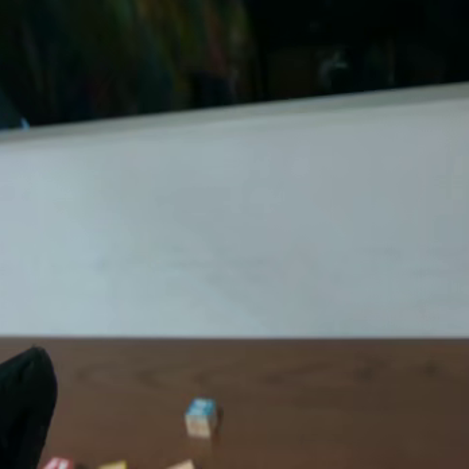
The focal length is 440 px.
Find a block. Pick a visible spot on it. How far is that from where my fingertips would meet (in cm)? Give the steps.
Where the fingertips would meet: pixel (262, 385), depth: about 9.5 cm
Block: pixel (202, 414), depth: about 54.2 cm
Ahead = object depth - fingertip depth = 54.2 - 9.5 = 44.7 cm
Right of the fingertips: about -7.5 cm
Down from the fingertips: about 20.1 cm
Total distance = sqrt(ahead^2 + right^2 + down^2) = sqrt(44.7^2 + (-7.5)^2 + 20.1^2) = 49.6 cm
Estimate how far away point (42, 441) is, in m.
0.09
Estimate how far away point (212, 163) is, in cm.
65.1
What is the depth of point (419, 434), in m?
0.51
